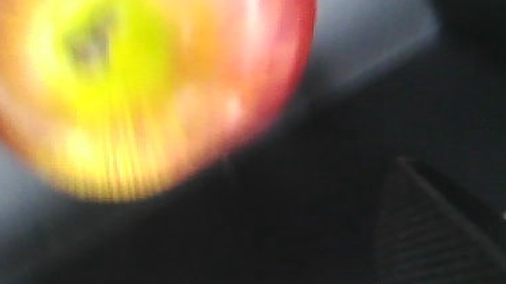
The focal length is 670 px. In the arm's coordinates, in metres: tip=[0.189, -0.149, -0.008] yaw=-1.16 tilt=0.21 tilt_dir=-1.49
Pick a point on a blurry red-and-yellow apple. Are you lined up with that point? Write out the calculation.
Blurry red-and-yellow apple: pixel (116, 11)
Going straight down, the gripper lands at: (151, 174)
Gap right in the picture ~ -0.007 m
Gap up in the picture ~ 0.035 m
Picture right, in the arm's axes = (cos(yaw), sin(yaw)) = (cos(-1.16), sin(-1.16)) = (0.399, -0.917)
Picture up, in the arm's axes = (-sin(yaw), cos(yaw)) = (0.917, 0.399)
Move = gap right * picture right + gap up * picture up = -0.007 * (0.399, -0.917) + 0.035 * (0.917, 0.399) = (0.029, 0.020) m
Target = tip + move = (0.189, -0.149) + (0.029, 0.020) = (0.218, -0.129) m
Length of the move = sqrt(0.029**2 + 0.020**2) = 0.035 m
Lined up (within 0.02 m)? 0.035 >= 0.02, so no
